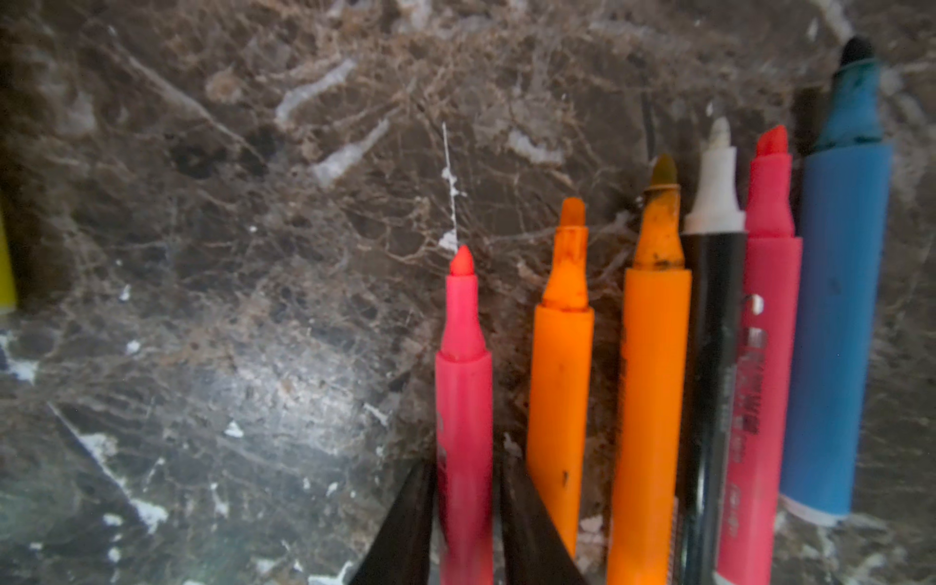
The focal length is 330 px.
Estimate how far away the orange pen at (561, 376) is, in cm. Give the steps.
Physical size ≈ 1.4 cm
Opposite edges: (531, 374), (588, 379)
Size in the image = √((588 - 531)² + (379 - 374)²) = 57 px
Depth = focal length · physical size / size in the image = 330 · 1.4 / 57 = 8.1 cm
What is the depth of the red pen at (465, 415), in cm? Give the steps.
Physical size ≈ 1.4 cm
Opposite edges: (436, 415), (491, 415)
Size in the image = 491 - 436 = 55 px
Depth = focal length · physical size / size in the image = 330 · 1.4 / 55 = 8.4 cm
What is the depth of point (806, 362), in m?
0.090
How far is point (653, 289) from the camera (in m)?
0.081
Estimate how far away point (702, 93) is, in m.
0.089
